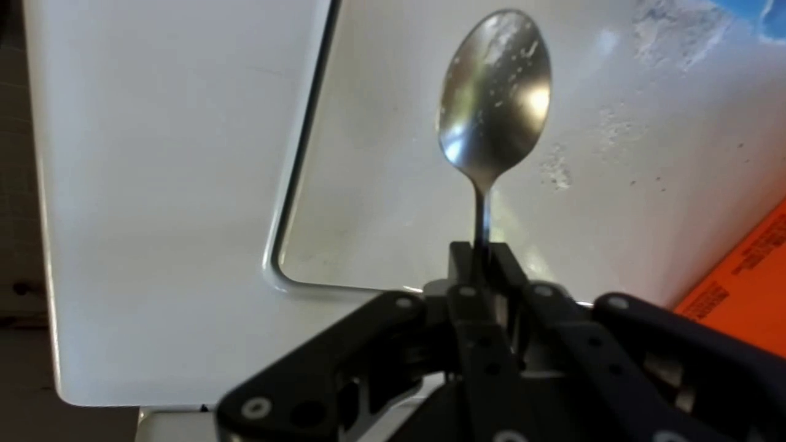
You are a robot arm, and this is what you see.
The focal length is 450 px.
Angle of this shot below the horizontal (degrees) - 50 degrees
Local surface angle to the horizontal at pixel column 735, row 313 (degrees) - 87 degrees
